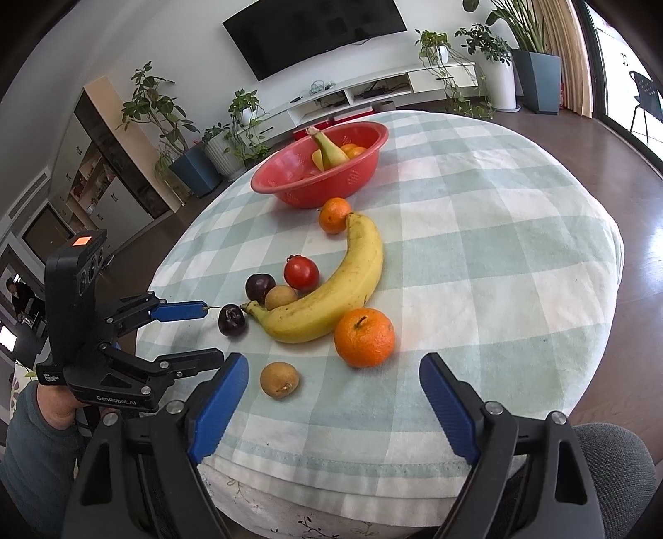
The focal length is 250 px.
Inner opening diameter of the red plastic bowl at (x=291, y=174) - 0.18 m
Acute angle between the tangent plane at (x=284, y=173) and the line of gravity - 26°
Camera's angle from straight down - 48°
